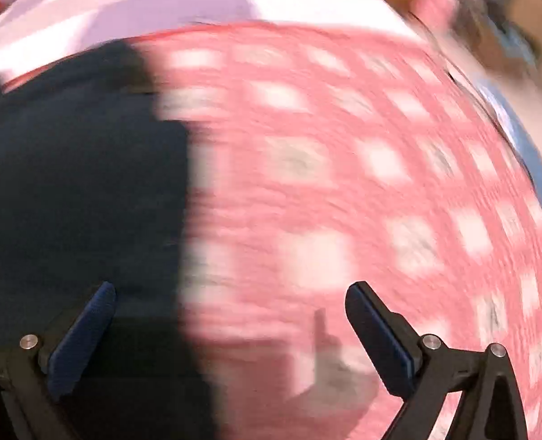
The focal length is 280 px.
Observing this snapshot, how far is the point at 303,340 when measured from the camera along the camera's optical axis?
6.00 inches

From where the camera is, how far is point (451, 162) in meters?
0.237

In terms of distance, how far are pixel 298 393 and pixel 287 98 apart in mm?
243

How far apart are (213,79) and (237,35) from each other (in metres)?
0.107

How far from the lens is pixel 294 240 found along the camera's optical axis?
0.180 meters

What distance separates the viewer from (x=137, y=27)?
31.3 centimetres

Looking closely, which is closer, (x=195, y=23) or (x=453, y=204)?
(x=453, y=204)

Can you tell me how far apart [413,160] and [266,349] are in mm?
205

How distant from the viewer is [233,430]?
4.76 inches

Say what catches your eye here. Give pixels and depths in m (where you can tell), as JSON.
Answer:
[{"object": "checked cloth", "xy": [377, 192], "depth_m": 0.207}, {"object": "jacket", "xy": [40, 192]}]

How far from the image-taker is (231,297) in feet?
0.519

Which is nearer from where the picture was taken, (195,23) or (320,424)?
(320,424)

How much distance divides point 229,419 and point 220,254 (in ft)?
0.334

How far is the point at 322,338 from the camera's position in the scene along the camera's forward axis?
0.506ft

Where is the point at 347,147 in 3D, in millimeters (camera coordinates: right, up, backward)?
(67, 61, -224)

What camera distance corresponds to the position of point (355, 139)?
0.757 ft

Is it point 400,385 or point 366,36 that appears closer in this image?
point 400,385

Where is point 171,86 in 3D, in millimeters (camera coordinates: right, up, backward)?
(-101, 139, -248)
